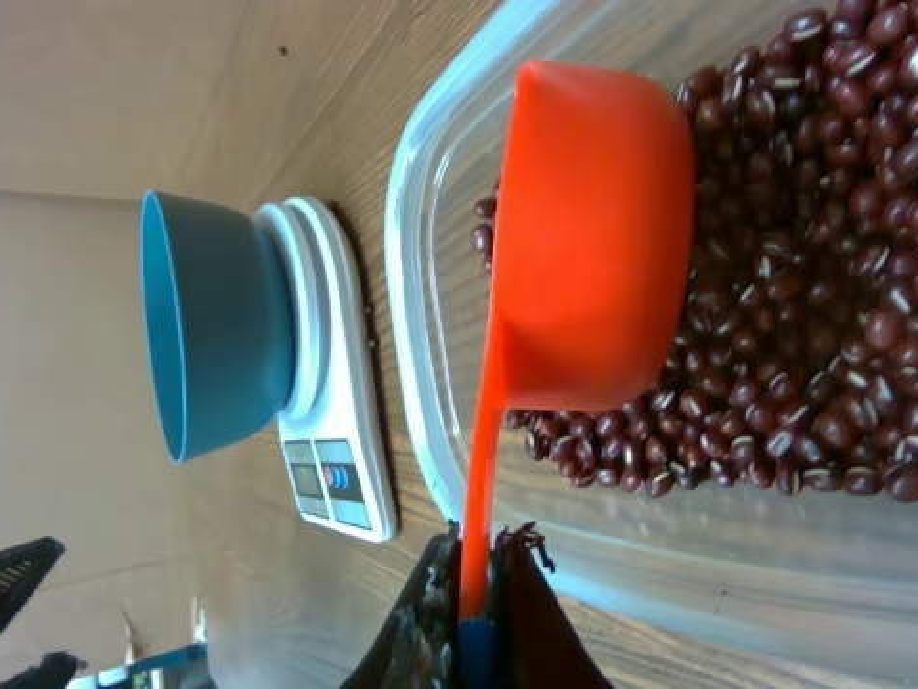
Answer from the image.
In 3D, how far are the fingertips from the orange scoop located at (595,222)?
Approximately 5.6 cm.
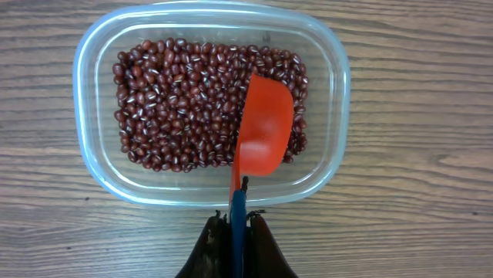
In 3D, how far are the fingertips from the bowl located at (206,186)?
Approximately 13.9 cm.
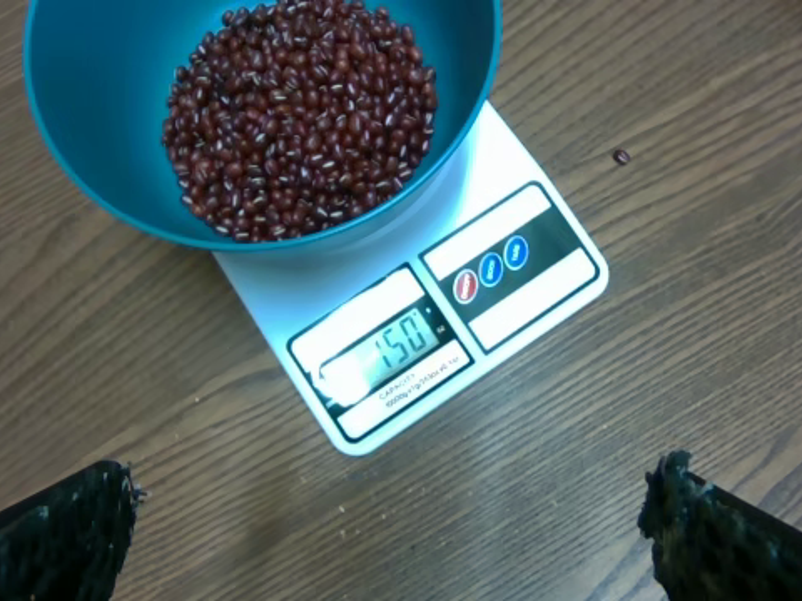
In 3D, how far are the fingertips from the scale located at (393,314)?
Approximately 15.7 cm.
